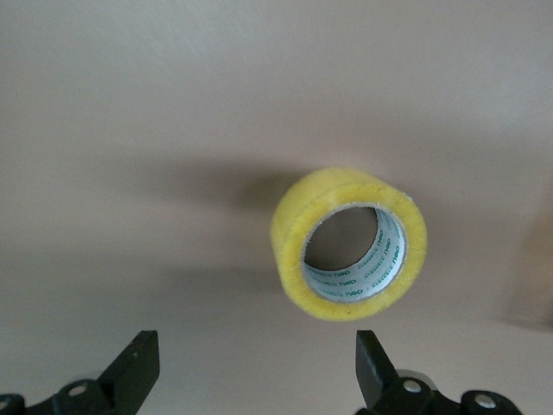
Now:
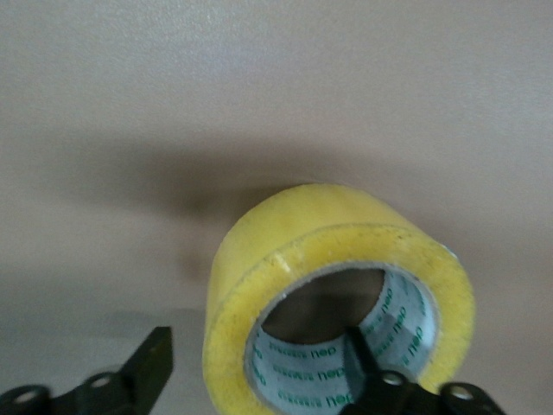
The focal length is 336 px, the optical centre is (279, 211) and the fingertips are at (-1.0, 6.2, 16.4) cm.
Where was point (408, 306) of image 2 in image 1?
[391, 236]
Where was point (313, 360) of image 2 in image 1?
[335, 277]
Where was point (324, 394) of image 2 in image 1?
[344, 291]
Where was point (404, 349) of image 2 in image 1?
[390, 261]
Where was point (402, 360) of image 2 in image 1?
[389, 268]
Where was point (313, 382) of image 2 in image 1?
[337, 287]
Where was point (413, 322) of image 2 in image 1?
[394, 244]
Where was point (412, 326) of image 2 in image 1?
[394, 246]
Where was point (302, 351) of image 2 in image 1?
[329, 273]
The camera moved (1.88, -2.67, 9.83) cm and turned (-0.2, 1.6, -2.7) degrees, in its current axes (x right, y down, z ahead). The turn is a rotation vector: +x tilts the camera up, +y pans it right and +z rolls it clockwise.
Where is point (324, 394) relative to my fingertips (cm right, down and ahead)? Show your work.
In image 1: (344, 291)
Lens distortion: small
Without the rotation = (344, 291) rotated by (0.2, -1.6, 2.7) degrees = (330, 292)
Parallax in y = 292 - 394 = -102 px
Pixels from centre = 292 - 211 = 81 px
Depth = (focal length * move down - pixels from centre * move ahead) / parallax = (336 * (-2.67) - 81 * 9.83) / (-102) = (-897.12 - 796.23) / (-102) = -1693.35 / (-102) = 16.6 cm
Right of the camera = (x - centre x) * depth / focal length = (324 - 279) * 16.6 / 336 = 2.2 cm
Down from the camera = (y - centre y) * depth / focal length = (394 - 211) * 16.6 / 336 = 9.0 cm
Offset = (right, down, depth) - fingertips = (2.2, 9.0, 16.6) - (-1.0, 6.2, 16.4) = (3.2, 2.8, 0.2) cm
Between the fingers? no
